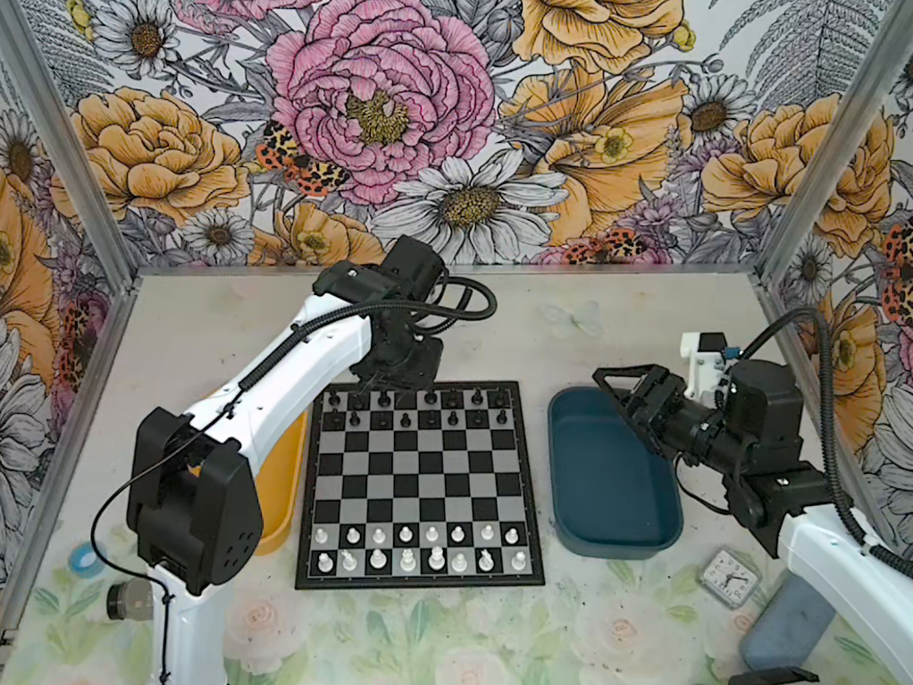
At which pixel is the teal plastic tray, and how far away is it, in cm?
(615, 495), 93.2 cm
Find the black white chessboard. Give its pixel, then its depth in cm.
(416, 484), 94.7 cm
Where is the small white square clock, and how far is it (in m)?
(727, 576), 0.863 m
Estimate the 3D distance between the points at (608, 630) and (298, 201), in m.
0.807
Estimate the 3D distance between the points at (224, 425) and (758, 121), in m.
0.948
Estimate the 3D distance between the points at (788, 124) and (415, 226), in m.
0.614
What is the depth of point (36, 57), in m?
0.943
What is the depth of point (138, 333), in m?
1.170
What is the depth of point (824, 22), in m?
0.933
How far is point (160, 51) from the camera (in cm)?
96.3
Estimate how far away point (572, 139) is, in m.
1.072
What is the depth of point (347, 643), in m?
0.833
